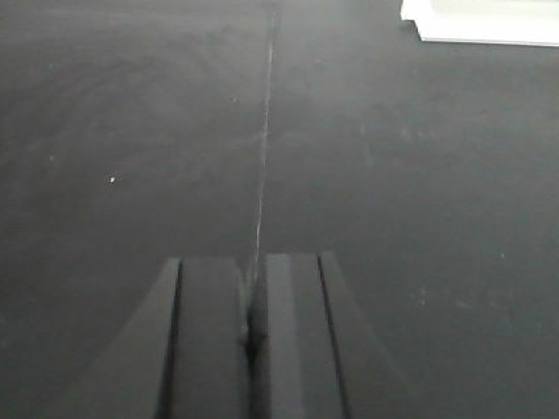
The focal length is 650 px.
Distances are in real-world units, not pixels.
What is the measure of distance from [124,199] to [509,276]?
219mm

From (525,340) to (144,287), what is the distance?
0.186 m

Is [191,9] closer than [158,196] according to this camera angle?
No

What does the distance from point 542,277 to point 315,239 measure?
0.120m

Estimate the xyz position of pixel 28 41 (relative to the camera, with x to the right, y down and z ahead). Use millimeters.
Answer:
(-220, -147, 555)

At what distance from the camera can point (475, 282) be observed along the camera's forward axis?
0.355 meters

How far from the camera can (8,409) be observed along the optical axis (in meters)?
0.276

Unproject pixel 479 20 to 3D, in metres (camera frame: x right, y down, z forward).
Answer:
(0.174, -0.165, 0.568)

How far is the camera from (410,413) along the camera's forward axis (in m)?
0.078

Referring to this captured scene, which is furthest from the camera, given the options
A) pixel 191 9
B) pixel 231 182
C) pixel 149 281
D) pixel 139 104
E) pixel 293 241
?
pixel 191 9

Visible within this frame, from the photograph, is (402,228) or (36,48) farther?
(36,48)

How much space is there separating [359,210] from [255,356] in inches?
12.10

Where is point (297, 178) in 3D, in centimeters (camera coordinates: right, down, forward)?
(1.1, -2.0, 41.7)

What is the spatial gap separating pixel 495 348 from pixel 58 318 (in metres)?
0.206

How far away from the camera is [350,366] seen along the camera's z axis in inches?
3.38

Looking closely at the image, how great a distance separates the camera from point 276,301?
0.099 m

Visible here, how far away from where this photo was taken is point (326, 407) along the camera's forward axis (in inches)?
3.17

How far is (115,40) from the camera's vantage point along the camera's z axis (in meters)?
0.568

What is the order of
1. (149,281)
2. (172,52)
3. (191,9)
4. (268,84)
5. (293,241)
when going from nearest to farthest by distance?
(149,281) < (293,241) < (268,84) < (172,52) < (191,9)

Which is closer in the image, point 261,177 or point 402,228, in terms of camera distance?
point 402,228

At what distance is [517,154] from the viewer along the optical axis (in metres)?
0.454

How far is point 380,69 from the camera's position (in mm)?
548

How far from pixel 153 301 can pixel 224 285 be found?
11 millimetres
